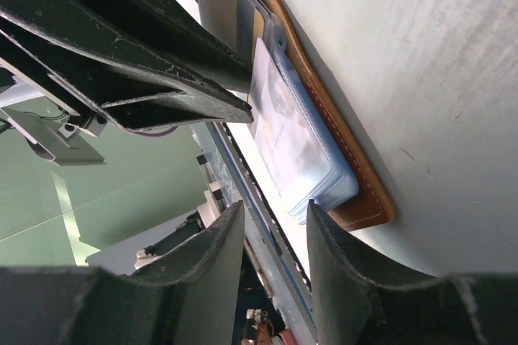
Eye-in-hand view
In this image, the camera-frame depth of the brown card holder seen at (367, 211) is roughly 11.3 cm.
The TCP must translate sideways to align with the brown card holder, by 3.4 cm to the right.
